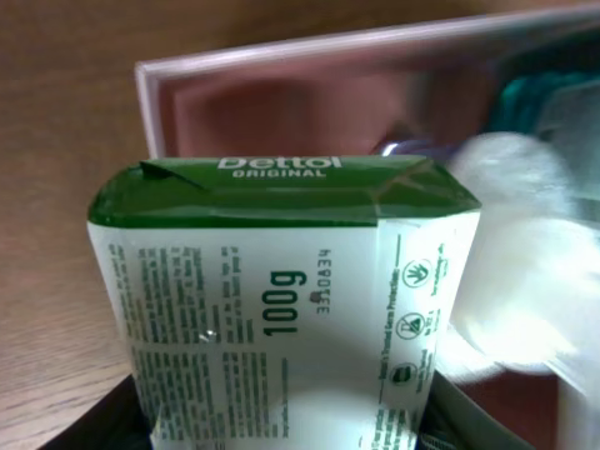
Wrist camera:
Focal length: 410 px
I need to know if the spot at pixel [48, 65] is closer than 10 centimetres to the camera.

No.

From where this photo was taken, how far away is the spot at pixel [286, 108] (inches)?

8.0

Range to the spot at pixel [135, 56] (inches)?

7.7

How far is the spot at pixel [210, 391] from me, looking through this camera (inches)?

2.6

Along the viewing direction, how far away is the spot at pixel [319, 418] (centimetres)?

7.0

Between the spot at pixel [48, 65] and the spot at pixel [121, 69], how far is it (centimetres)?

3.5

